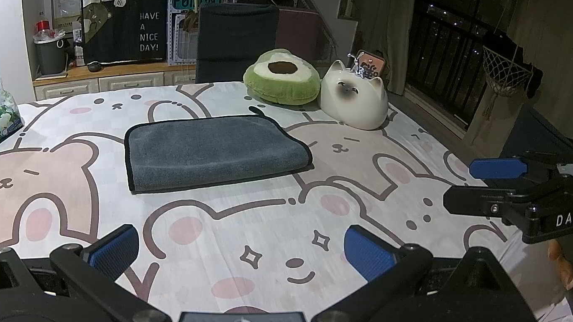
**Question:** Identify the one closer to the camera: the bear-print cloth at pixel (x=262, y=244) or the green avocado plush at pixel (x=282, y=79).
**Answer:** bear-print cloth

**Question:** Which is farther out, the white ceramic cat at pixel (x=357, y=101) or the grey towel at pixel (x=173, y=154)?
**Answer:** white ceramic cat

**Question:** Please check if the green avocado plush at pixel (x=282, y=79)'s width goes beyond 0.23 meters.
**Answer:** No

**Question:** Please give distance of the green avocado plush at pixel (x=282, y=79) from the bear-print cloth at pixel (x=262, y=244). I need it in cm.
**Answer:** 39.4

